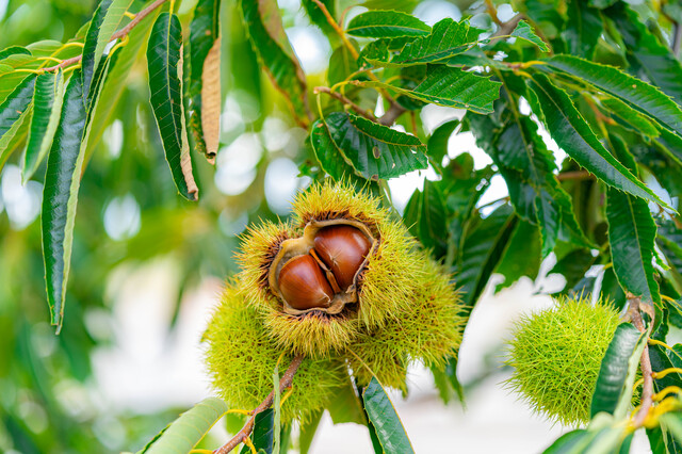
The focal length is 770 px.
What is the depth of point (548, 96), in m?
0.398
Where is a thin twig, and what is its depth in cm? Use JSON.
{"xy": [643, 362], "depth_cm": 33.0}
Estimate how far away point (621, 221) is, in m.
0.396
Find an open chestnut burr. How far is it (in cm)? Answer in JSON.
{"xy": [321, 266], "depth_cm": 39.1}
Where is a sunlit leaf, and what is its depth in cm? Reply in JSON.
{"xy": [171, 98], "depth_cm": 36.2}
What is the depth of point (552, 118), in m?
0.390
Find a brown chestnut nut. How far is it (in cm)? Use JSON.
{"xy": [342, 252], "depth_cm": 38.6}
